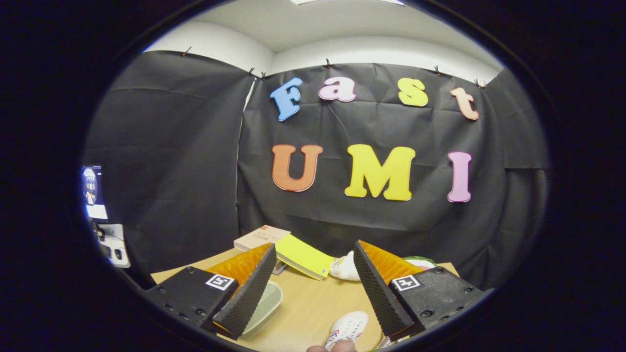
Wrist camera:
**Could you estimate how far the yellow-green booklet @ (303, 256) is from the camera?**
55.6 centimeters.

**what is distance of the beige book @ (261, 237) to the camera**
59.6 centimeters.

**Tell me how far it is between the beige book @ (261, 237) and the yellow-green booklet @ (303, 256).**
19.7 centimeters.

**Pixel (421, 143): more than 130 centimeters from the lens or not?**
Nope.

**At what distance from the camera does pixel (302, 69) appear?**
84.9 centimeters.

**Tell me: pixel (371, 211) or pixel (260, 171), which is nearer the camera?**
Pixel (371, 211).

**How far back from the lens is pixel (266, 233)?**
64.2 centimeters.

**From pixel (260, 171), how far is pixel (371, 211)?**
71.8 centimeters.

